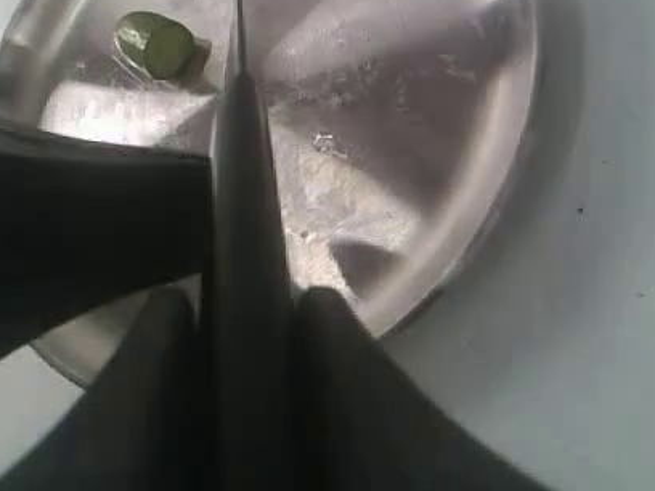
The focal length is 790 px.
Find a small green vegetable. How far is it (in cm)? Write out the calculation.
Position in the image: (158, 45)
Edge pixels: (123, 18), (186, 65)
Size in the image = sqrt((186 - 123)^2 + (65 - 18)^2) = 79 px
Physical size: about 3.5 cm
Depth = focal length * physical size / size in the image = 790 * 3.5 / 79 = 35.0 cm
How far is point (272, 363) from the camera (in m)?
0.099
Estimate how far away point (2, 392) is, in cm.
34.4
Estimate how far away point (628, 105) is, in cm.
25.2
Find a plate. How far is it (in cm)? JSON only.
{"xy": [423, 39], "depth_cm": 29.4}
